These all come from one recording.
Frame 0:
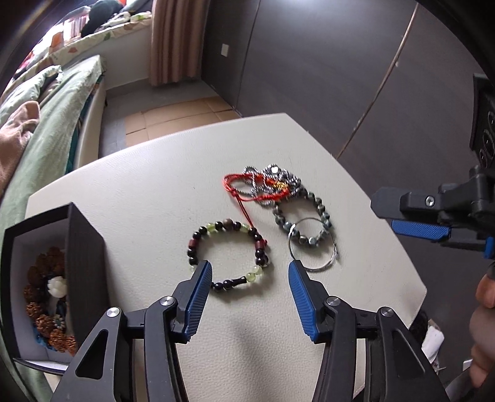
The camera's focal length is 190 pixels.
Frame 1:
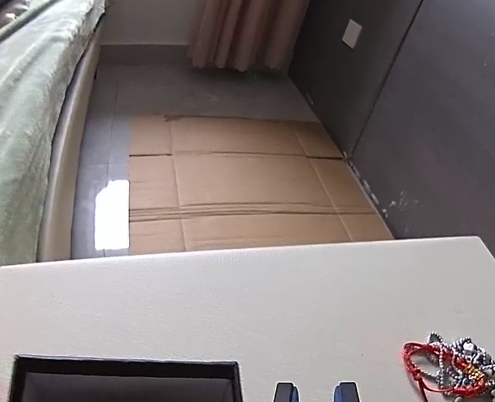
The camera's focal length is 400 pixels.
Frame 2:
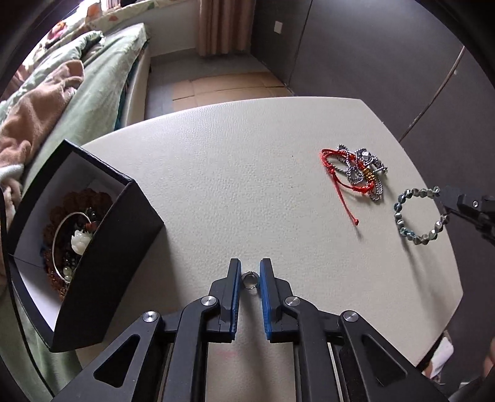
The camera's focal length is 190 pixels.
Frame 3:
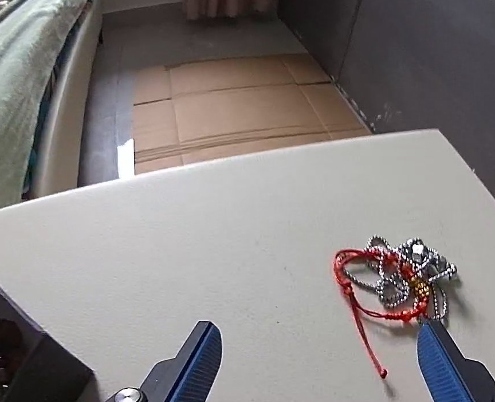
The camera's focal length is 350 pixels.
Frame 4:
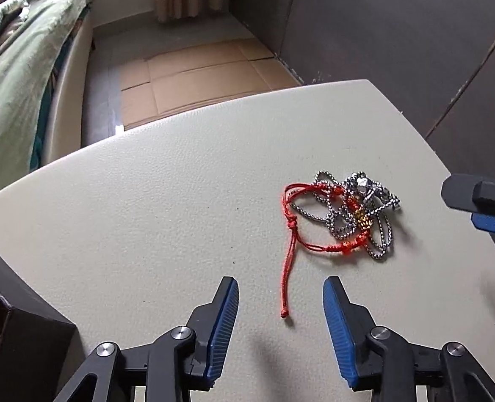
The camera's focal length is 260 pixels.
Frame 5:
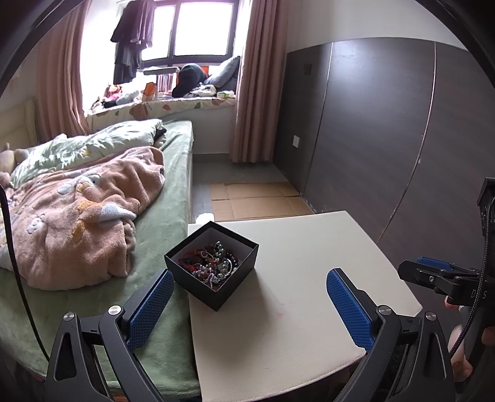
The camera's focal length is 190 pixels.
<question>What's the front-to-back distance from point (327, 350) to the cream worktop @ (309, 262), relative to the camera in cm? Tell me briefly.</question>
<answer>Roughly 14.8 cm.</answer>
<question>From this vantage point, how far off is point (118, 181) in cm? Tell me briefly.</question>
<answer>About 41.6 cm from the camera.</answer>
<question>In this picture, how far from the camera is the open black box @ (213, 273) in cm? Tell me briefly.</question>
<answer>Approximately 28.3 cm.</answer>
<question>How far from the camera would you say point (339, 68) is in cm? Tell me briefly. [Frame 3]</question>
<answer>About 113.7 cm.</answer>
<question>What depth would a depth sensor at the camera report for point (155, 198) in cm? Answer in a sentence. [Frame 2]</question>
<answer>It's 14.3 cm away.</answer>
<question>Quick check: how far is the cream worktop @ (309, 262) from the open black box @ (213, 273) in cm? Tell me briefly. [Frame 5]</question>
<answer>19.3 cm</answer>
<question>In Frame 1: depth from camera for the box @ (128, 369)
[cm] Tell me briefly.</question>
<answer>Maybe 16.0 cm.</answer>
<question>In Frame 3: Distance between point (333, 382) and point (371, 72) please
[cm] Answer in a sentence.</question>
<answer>That's roughly 98.4 cm.</answer>
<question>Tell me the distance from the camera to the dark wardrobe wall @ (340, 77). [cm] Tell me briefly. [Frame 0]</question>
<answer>Looks like 45.0 cm.</answer>
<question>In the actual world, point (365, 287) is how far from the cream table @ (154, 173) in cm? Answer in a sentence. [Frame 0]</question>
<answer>The distance is about 25.4 cm.</answer>
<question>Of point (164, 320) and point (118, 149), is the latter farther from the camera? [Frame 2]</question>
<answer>yes</answer>
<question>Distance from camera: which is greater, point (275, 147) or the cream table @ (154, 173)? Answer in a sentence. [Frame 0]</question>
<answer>I think point (275, 147).</answer>
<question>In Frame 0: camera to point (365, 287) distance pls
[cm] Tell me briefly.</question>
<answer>About 15.8 cm from the camera.</answer>
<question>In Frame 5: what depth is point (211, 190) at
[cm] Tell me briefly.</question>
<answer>142.3 cm or so.</answer>
